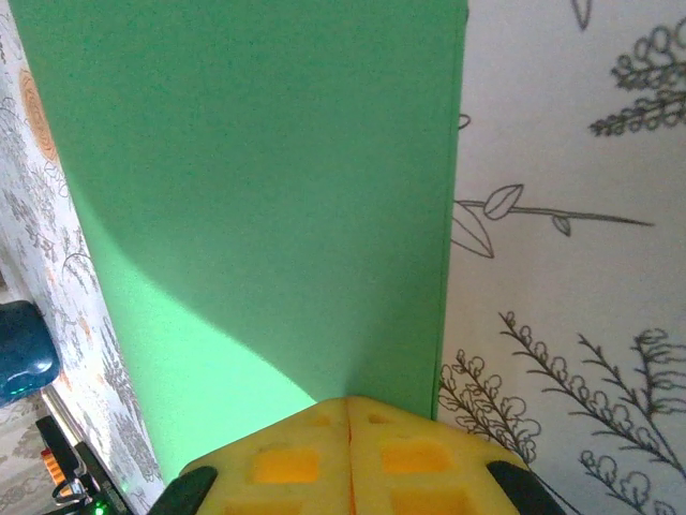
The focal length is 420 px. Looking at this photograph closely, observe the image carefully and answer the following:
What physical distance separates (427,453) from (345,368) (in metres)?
0.024

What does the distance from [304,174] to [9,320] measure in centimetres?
40.9

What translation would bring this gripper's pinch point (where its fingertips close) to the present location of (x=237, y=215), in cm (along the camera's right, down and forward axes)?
(-2.5, -4.5, 0.0)

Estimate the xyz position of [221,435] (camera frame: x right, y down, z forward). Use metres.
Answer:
(-0.043, 0.061, 0.143)

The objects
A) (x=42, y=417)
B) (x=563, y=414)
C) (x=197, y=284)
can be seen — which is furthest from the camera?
(x=42, y=417)

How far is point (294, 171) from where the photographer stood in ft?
0.255

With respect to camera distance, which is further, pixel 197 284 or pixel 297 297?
pixel 197 284

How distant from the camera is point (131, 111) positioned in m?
0.110

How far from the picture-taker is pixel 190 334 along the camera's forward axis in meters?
0.134

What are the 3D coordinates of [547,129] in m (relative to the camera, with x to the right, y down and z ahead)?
(0.024, -0.015, 0.049)

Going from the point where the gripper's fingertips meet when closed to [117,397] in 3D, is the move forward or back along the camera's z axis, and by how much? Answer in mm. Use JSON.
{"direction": "forward", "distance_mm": 168}

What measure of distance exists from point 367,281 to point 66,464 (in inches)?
22.36

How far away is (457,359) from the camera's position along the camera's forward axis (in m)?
0.069

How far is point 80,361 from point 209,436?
0.718 ft

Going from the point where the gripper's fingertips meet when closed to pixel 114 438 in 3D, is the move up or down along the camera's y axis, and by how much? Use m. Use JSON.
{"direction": "down", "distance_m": 0.103}

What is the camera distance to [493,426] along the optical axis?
0.223 feet

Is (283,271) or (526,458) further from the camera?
(283,271)

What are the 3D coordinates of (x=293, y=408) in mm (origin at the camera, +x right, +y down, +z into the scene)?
(-13, 38, 106)

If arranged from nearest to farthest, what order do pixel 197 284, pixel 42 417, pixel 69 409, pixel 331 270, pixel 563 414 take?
pixel 563 414, pixel 331 270, pixel 197 284, pixel 69 409, pixel 42 417

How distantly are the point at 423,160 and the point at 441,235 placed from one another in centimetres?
1.1

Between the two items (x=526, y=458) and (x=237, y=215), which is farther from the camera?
(x=237, y=215)

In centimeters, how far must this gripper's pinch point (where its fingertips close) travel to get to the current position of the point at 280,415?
2.7

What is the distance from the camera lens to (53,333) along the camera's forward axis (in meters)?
0.363

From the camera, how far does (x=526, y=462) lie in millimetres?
66

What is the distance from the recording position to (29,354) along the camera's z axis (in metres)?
0.359

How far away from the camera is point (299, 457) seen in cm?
7.0

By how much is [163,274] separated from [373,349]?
0.084m
